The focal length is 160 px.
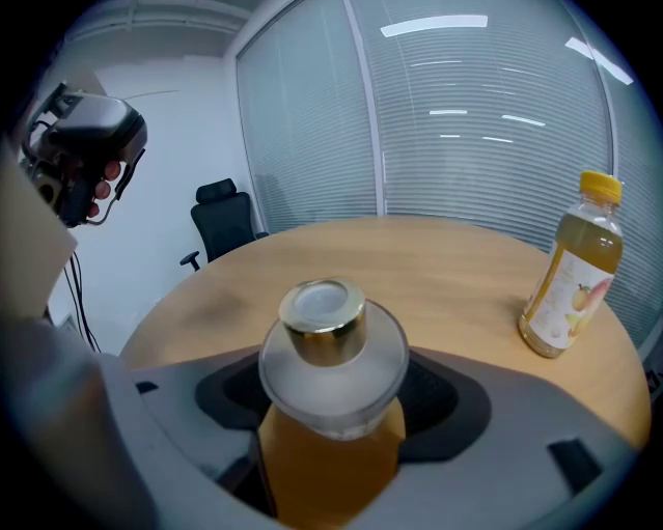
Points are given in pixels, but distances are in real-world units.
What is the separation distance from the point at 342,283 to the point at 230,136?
1757mm

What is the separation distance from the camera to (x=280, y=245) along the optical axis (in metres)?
0.461

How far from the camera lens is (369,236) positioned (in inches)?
16.57

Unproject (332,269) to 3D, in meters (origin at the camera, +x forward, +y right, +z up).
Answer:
(0.282, 0.002, -0.008)

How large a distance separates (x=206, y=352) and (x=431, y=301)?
27.6 centimetres

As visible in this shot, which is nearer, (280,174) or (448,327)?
(448,327)

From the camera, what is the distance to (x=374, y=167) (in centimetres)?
62.8

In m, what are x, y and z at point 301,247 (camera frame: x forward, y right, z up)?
(0.414, -0.080, 0.047)

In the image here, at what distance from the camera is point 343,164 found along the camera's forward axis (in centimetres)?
70.8

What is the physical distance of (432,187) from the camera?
540mm

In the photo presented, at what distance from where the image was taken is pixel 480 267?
21.8cm

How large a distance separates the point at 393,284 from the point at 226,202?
1422 millimetres

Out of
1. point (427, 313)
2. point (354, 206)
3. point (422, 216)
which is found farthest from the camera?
point (354, 206)

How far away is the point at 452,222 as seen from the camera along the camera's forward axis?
0.497m

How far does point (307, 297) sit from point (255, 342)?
137mm

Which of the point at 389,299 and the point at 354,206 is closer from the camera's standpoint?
the point at 389,299

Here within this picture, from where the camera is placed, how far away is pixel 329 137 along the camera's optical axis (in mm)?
675

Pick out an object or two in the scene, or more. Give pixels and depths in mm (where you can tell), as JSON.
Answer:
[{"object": "yellow-capped juice bottle", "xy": [572, 267]}, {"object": "gold cap", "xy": [324, 318], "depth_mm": 52}]
